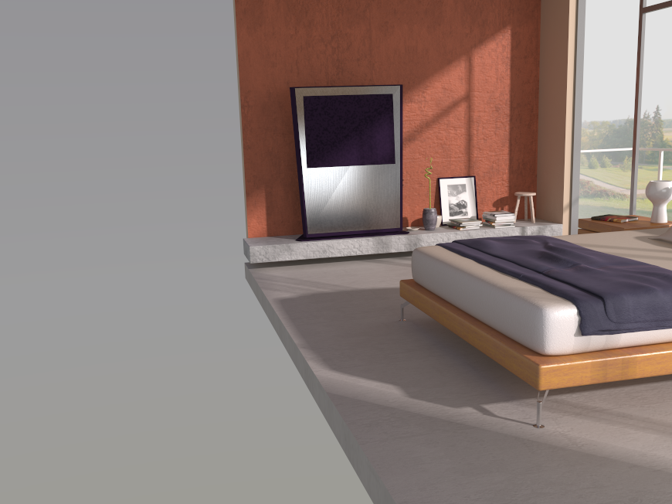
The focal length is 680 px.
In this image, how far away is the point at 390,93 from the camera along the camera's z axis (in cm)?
726

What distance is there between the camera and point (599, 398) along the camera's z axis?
357cm

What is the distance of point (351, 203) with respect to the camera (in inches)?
286

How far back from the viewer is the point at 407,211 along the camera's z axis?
7936 mm

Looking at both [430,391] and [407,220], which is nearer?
[430,391]

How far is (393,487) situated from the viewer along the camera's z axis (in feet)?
8.98

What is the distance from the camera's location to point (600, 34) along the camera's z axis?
892 inches

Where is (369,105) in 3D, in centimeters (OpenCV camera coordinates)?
(35, -153, 721)

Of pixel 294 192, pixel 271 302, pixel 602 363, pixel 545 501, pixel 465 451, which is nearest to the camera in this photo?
pixel 545 501

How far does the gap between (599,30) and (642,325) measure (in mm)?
21926

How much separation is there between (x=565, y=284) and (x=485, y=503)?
1.42m

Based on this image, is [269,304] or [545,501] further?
[269,304]

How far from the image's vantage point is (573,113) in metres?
7.60

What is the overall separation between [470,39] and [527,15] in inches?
29.3

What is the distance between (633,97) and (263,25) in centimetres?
1873

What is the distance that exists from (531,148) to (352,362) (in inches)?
194

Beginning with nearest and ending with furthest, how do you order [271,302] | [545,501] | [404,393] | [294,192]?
[545,501]
[404,393]
[271,302]
[294,192]

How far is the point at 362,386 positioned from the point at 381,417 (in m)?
0.42

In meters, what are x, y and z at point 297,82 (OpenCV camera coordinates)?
(-0.41, -1.83, 7.40)

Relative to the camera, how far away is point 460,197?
8009 mm

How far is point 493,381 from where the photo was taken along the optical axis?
151 inches

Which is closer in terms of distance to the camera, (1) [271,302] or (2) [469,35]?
(1) [271,302]

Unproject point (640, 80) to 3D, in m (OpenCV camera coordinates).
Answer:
(2.90, -1.64, 6.61)
